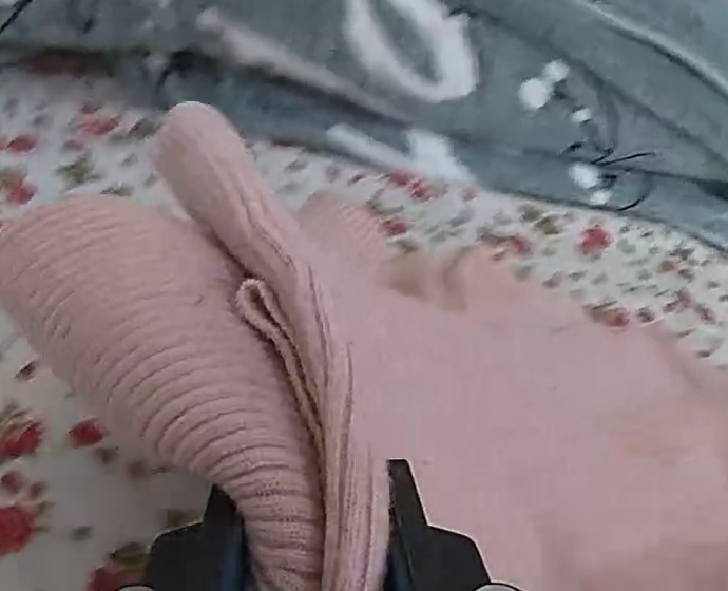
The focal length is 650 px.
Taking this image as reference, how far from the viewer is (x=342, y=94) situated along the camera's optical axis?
0.39 metres

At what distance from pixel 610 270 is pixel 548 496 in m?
0.22

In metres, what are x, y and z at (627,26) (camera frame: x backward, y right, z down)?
(-0.402, 0.187, -0.187)

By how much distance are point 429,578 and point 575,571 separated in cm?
16.6

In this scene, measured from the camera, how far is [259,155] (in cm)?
38.4

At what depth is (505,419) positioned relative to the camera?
278mm

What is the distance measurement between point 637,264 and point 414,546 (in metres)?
0.40

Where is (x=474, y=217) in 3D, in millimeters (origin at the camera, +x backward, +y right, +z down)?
(-411, 71, -50)

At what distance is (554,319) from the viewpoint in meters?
0.35

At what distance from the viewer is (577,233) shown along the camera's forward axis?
1.424 feet

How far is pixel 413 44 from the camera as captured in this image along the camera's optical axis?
0.37 metres

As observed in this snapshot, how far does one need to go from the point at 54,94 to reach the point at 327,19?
0.598ft

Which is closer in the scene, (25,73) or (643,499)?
(643,499)

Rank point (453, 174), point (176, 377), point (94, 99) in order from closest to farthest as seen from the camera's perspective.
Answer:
point (176, 377)
point (94, 99)
point (453, 174)

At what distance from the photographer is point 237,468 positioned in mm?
106

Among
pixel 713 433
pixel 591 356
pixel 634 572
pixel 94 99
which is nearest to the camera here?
pixel 634 572

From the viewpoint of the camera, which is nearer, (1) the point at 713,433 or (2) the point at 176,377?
(2) the point at 176,377

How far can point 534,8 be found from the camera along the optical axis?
389mm

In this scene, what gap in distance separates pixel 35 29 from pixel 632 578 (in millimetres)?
414

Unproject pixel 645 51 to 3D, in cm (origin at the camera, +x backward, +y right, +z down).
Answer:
(-40.6, 20.0, -17.1)

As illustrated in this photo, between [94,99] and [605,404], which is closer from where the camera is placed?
[605,404]

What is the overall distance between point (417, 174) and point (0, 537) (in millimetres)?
322

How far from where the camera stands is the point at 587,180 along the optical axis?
45.1 centimetres
